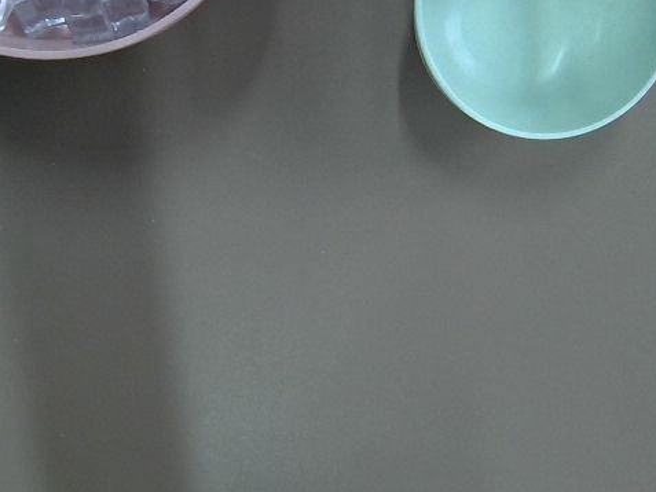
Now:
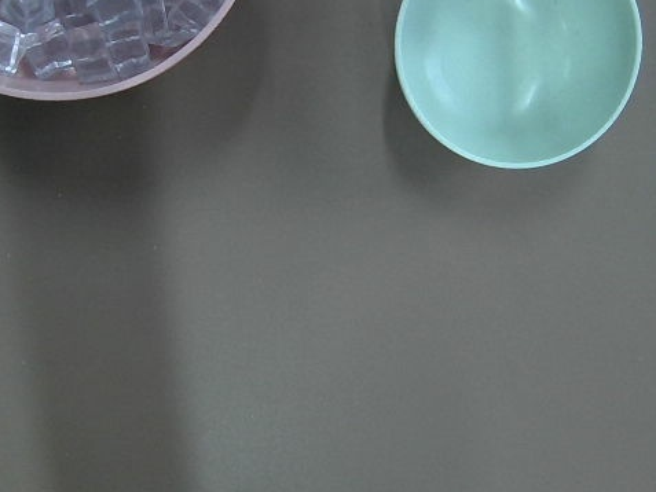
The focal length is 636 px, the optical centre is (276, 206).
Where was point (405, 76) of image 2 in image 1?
[425, 39]
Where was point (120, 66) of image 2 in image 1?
[117, 25]
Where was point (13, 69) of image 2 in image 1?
[0, 26]
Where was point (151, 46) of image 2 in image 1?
[151, 2]
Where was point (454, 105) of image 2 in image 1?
[475, 71]
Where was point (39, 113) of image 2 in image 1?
[30, 76]
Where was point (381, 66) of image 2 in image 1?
[397, 28]
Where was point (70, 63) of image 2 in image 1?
[63, 21]
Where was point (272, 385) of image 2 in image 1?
[278, 365]
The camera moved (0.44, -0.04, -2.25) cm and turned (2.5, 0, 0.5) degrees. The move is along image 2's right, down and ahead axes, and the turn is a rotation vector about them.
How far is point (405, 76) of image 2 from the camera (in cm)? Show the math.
Same point in image 1: (425, 39)
Lens distortion: small
Without the rotation = (425, 39) rotated by (-2.5, 0, -0.5) degrees = (422, 67)
Parallax in x = 422 − 405 = 17 px
Pixels from centre = 422 − 276 = 146 px
Depth = (focal length × move right − pixels from centre × move ahead) ÷ parallax = (636 × 0.44 − 146 × (-2.25)) ÷ 17 = (279.84 − (-328.5)) ÷ 17 = 608.34 ÷ 17 = 35.8 cm
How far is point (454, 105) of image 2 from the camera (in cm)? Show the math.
Same point in image 1: (475, 71)
Lens distortion: small
Without the rotation = (475, 71) rotated by (-2.5, 0, -0.5) degrees = (472, 98)
Parallax in x = 472 − 454 = 18 px
Pixels from centre = 472 − 276 = 196 px
Depth = (focal length × move right − pixels from centre × move ahead) ÷ parallax = (636 × 0.44 − 196 × (-2.25)) ÷ 18 = (279.84 − (-441)) ÷ 18 = 720.84 ÷ 18 = 40.0 cm
